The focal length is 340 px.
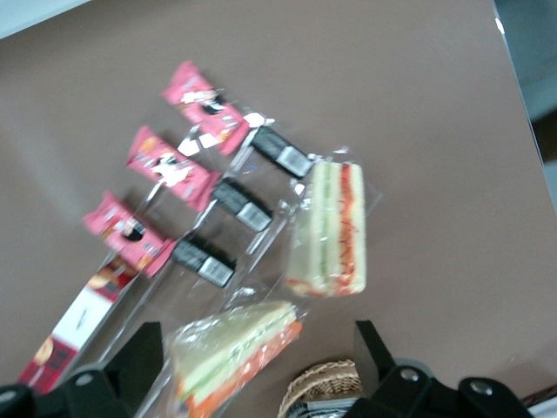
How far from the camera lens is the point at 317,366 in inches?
21.73

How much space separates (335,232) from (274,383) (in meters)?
0.377

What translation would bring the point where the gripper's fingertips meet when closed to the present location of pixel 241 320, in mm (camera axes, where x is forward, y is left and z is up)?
(192, 33, -61)

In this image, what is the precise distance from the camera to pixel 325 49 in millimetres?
495

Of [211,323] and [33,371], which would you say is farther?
[33,371]

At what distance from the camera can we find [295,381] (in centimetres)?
53.4

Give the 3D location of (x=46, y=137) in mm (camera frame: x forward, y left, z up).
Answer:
(491, 348, 107)

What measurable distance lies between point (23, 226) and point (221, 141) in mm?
341

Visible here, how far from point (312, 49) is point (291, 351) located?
1.562 feet

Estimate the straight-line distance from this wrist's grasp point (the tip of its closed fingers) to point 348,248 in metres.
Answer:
0.157

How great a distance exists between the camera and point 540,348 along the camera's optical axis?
0.574m

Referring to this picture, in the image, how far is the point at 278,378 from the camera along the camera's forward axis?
557 mm

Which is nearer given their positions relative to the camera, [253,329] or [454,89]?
[253,329]

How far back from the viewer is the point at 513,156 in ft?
1.736

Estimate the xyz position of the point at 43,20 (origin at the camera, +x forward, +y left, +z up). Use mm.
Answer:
(471, 337, 268)

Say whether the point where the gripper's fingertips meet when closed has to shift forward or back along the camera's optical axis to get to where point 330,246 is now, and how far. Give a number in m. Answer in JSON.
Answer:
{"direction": "forward", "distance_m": 0.139}

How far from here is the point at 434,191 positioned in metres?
0.530

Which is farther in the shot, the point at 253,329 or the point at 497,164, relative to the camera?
the point at 497,164

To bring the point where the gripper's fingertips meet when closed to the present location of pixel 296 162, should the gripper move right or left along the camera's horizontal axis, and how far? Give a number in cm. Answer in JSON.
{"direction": "right", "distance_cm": 2.5}

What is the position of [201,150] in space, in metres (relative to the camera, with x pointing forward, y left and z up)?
(0.498, 0.120, 0.088)

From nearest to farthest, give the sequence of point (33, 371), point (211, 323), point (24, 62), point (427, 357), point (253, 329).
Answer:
point (253, 329) < point (211, 323) < point (33, 371) < point (24, 62) < point (427, 357)

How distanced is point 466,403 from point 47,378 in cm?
50.6

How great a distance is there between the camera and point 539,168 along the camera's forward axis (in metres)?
0.534

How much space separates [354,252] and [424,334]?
1.187 feet

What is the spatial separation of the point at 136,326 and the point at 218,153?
11.84 inches

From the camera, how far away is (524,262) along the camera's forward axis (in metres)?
0.552

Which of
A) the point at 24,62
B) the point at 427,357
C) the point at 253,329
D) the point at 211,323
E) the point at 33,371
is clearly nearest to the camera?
the point at 253,329
